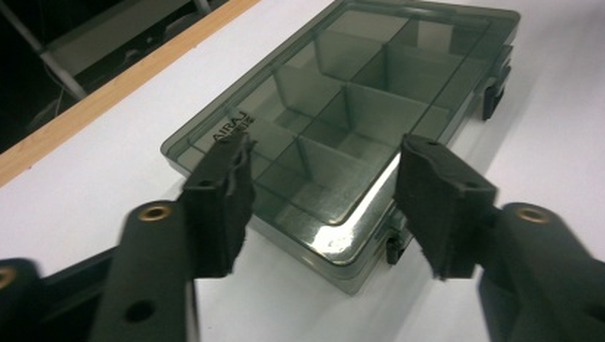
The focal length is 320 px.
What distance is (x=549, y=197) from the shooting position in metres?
0.17

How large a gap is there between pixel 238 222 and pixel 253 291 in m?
0.09

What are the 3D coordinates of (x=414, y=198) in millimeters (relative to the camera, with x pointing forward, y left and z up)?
(95, -34, -8)

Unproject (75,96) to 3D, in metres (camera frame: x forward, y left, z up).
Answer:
(1.438, 1.028, 0.339)

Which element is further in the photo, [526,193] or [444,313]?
[526,193]

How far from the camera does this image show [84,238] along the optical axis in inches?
8.64

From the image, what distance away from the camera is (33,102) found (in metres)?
1.59

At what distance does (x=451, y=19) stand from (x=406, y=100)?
93 millimetres

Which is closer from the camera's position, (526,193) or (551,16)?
(526,193)

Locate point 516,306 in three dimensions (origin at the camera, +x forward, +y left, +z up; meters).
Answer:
(0.061, -0.041, -0.026)

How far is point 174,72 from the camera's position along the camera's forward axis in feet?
1.11

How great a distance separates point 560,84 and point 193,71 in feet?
1.04

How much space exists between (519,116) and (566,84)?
1.87 inches

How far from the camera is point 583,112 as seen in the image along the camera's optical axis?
0.20 m

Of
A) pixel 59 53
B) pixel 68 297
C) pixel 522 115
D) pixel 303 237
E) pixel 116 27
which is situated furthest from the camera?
pixel 116 27

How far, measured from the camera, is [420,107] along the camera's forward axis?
17.2cm

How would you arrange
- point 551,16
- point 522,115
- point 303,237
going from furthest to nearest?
1. point 551,16
2. point 522,115
3. point 303,237

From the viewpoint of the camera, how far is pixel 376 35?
244 millimetres

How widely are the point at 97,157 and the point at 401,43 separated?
0.27 metres

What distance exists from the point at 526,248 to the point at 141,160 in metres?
0.27

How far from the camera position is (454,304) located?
0.15m

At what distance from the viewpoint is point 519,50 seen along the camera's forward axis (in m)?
0.25

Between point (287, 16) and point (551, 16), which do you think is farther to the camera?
point (287, 16)
